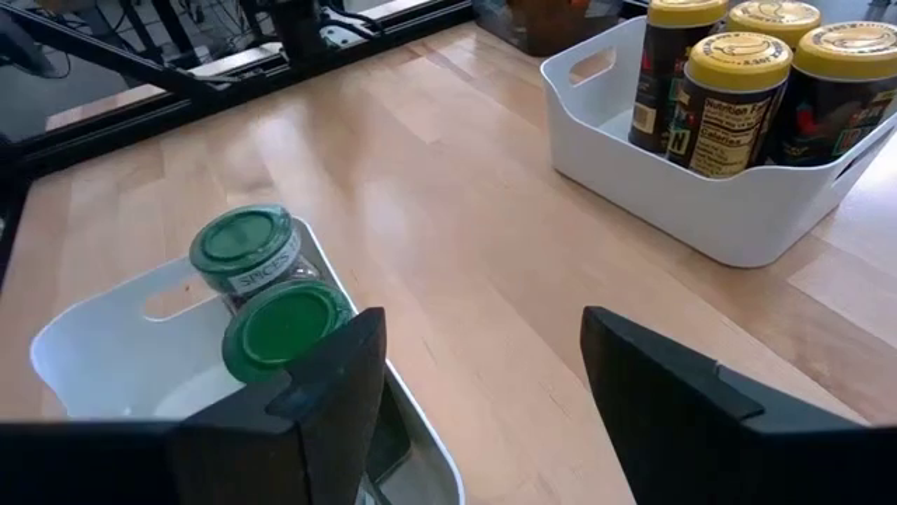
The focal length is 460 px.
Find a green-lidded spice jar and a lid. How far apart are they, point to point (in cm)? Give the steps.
Green-lidded spice jar: pixel (247, 258), depth ≈ 18.2 cm
Lid: pixel (739, 61), depth ≈ 23.7 cm
Offset in the image plane ≈ 25.5 cm
Depth offset = 23.7 - 18.2 = 5.5 cm
Distance = √(offset in the image plane² + depth offset²) = √(25.5² + 5.5²) = 26.1 cm
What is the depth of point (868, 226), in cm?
28.8
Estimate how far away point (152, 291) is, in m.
0.24
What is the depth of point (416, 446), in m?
0.22
